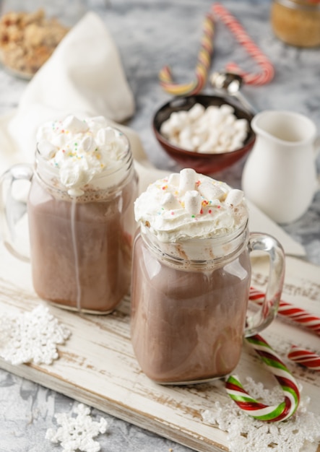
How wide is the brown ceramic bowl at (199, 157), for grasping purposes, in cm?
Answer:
9.4 centimetres
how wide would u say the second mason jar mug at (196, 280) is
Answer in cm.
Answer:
10.5 centimetres
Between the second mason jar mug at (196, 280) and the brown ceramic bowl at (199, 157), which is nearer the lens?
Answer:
the second mason jar mug
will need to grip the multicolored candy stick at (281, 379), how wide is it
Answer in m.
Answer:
0.051 metres
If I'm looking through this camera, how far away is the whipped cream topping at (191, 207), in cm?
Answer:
68.2 centimetres
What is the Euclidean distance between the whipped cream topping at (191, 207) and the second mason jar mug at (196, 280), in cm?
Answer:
5.3 centimetres
